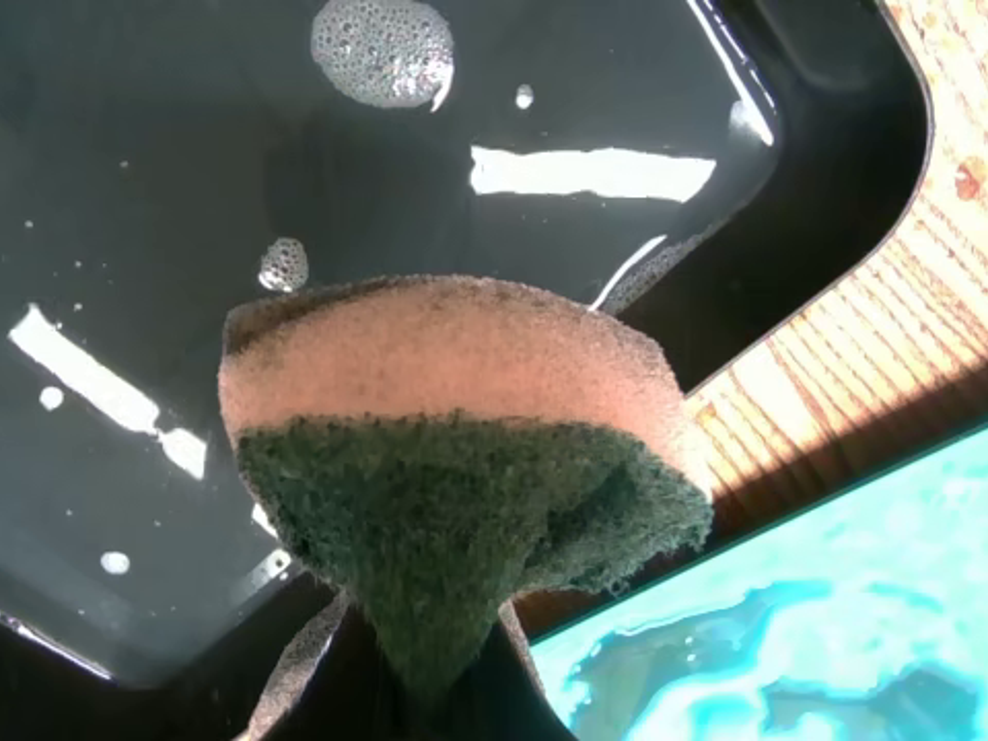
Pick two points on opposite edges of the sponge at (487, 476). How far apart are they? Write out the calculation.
Real span ≈ 4.2 cm
Edges: (372, 280), (553, 587)
Apparent span = √((553 − 372)² + (587 − 280)²) = 356 px
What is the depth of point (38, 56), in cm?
14.2
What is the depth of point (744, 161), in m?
0.157
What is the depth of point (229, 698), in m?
0.196
